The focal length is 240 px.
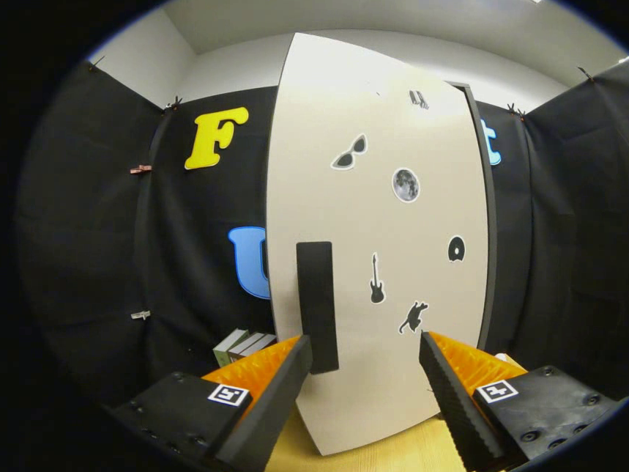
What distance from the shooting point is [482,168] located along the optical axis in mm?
337

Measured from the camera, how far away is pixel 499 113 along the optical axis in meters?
0.85

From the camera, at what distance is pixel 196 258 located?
2.916 feet

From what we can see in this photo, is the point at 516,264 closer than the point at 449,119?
No

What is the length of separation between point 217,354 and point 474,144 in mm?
789

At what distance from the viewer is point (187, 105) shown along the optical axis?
0.92 meters

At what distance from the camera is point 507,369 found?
0.07 metres

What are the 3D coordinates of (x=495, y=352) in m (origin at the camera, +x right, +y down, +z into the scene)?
(0.891, 0.712, 0.838)

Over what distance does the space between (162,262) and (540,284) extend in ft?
5.73

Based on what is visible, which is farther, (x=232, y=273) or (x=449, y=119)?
(x=232, y=273)

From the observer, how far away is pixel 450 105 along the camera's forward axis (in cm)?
31.4

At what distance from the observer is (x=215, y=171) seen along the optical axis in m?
0.90

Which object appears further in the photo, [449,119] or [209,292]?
[209,292]

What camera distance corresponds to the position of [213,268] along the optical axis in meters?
0.89

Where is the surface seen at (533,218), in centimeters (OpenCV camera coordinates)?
(109.2, -10.5, 84.0)

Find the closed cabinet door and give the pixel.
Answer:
(396, 241)

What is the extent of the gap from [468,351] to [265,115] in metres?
1.08

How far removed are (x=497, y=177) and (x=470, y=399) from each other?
1.19 m
